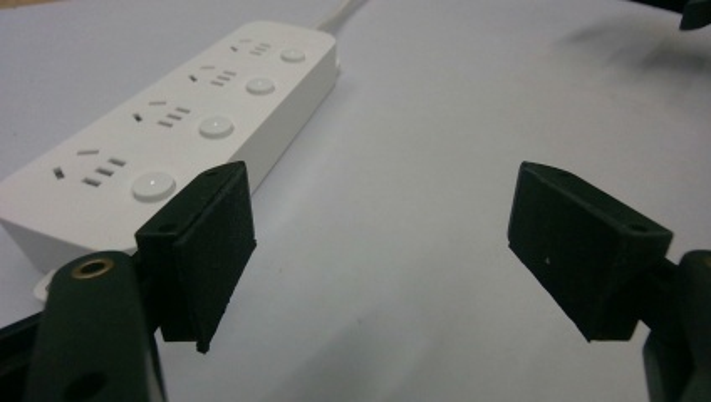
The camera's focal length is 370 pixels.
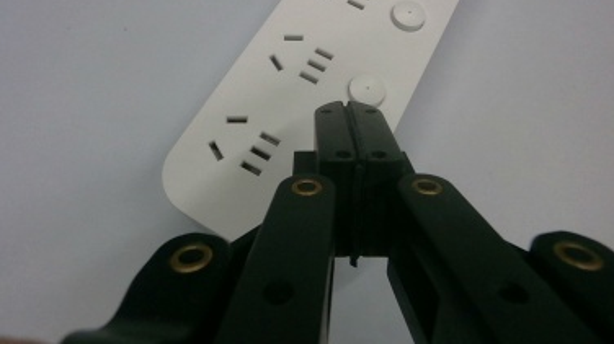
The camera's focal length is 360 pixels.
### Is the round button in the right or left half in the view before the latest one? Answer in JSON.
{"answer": "left"}

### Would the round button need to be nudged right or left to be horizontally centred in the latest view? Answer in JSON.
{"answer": "left"}

